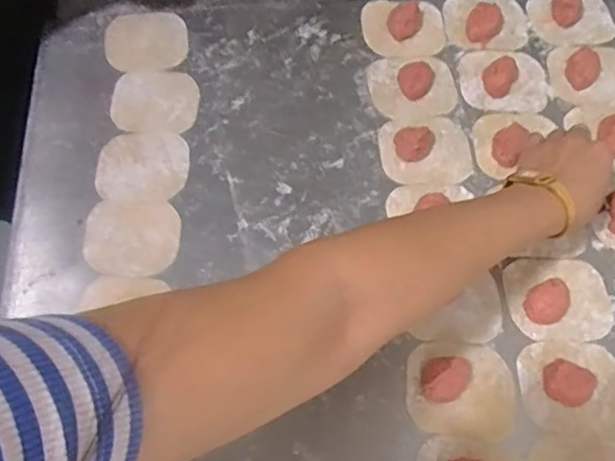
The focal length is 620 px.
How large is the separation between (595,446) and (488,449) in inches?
3.25

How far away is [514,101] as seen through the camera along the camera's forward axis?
0.60 m

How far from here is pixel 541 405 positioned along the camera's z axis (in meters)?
0.48

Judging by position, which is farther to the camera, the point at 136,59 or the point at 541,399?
the point at 136,59

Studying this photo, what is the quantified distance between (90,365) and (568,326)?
0.42m

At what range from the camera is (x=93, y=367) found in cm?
20.8

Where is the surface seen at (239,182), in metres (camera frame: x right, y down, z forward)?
(-0.063, -0.044, 0.575)

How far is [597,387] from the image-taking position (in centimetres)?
48.7

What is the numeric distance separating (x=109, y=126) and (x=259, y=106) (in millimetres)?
146

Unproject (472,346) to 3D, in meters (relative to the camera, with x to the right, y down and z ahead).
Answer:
(0.134, 0.094, 0.501)

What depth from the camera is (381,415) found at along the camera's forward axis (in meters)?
0.48

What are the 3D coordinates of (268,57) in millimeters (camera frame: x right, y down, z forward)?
(-40, -177, 640)

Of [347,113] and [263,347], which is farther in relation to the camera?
[347,113]

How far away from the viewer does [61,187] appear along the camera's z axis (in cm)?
58.2

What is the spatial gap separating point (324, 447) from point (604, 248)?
295 millimetres

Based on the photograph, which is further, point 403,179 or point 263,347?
point 403,179

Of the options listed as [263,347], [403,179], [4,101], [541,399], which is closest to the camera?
[263,347]

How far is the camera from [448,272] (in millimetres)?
369

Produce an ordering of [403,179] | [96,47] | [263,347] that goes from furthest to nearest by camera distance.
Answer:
[96,47]
[403,179]
[263,347]

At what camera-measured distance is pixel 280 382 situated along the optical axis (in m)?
0.26

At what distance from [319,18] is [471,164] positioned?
0.23 meters

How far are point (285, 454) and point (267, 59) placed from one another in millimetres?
384

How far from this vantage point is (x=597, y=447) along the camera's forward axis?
0.47 metres
